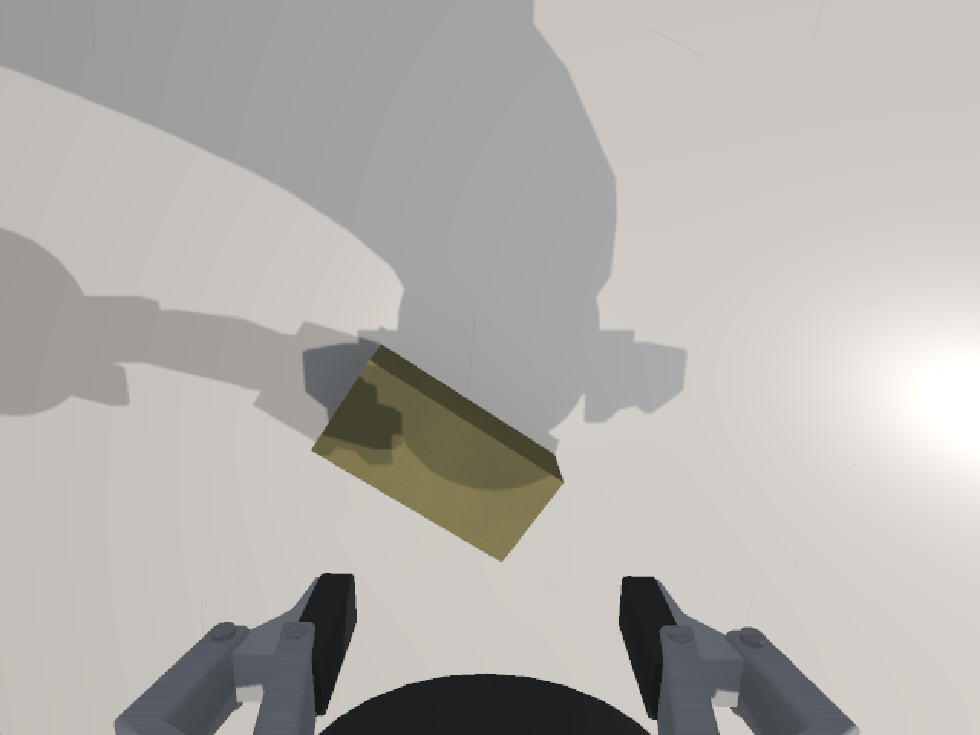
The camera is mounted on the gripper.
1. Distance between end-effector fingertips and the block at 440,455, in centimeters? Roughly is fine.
The block at 440,455 is located 6 cm from the end effector's fingertips.
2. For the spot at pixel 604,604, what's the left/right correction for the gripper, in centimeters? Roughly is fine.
Laterally, the spot at pixel 604,604 lies away from the gripper tips by 5 cm to the right.
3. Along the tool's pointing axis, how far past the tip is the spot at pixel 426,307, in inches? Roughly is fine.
Along where the gripper points, the separation between its tips and the spot at pixel 426,307 is 3 in.
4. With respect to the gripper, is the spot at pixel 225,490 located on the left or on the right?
To center on the spot at pixel 225,490, the arm must translate left.
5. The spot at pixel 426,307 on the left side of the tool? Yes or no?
yes
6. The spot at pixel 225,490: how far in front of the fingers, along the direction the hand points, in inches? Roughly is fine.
The approach-axis offset between the TCP and the spot at pixel 225,490 is 3 in.
